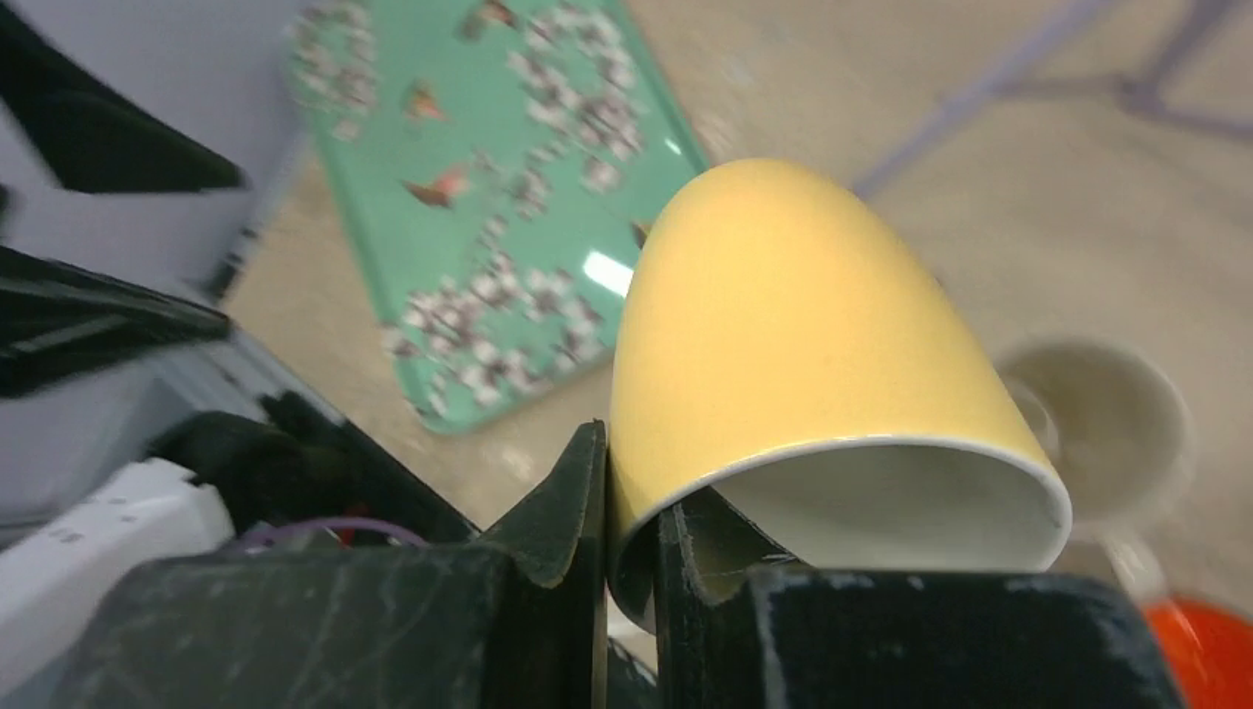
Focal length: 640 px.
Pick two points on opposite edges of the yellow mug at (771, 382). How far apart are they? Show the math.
Actual size ≈ 6.6 cm
Edge pixels: (611, 406), (983, 351)
Size in pixels = sqrt((983 - 611)^2 + (406 - 351)^2) = 376 px
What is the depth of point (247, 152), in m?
0.638
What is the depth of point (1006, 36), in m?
0.439
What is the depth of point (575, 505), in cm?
8.8
